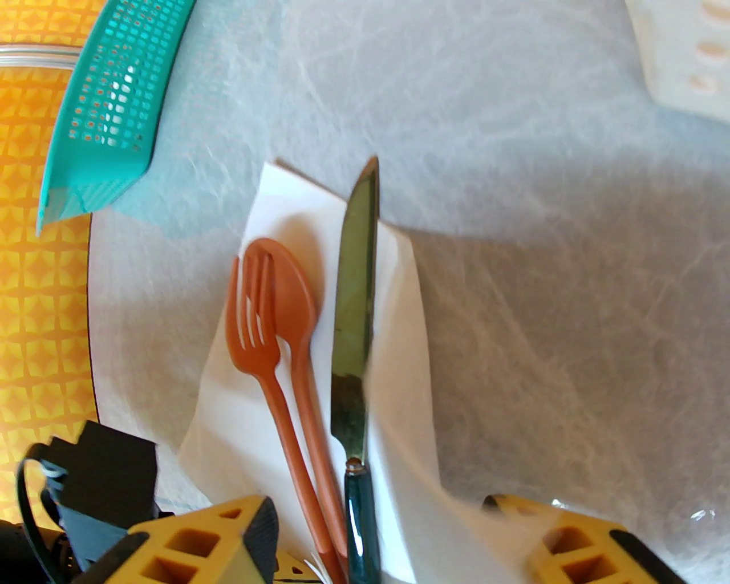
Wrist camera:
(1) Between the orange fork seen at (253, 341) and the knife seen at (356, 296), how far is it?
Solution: The knife seen at (356, 296) and the orange fork seen at (253, 341) sit about 51mm from each other.
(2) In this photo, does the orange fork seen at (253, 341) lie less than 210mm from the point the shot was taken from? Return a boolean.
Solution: True
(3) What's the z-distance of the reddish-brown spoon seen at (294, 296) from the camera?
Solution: Relative to the camera, the reddish-brown spoon seen at (294, 296) sits at a depth of 147mm.
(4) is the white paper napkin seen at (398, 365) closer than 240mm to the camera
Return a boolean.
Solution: True
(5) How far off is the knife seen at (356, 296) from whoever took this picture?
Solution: The camera is separated from the knife seen at (356, 296) by 133mm.
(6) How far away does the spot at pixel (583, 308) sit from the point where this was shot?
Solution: Relative to the camera, the spot at pixel (583, 308) sits at a depth of 92mm.
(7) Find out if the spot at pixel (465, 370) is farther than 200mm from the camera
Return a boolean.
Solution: False
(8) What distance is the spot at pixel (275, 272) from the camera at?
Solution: The distance from the camera to the spot at pixel (275, 272) is 149mm.
